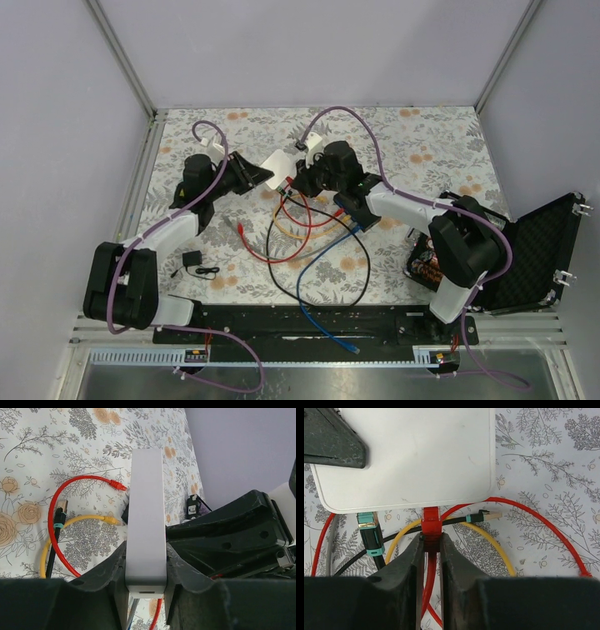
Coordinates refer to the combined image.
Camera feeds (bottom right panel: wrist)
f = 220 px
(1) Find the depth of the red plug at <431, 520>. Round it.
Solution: 5 in
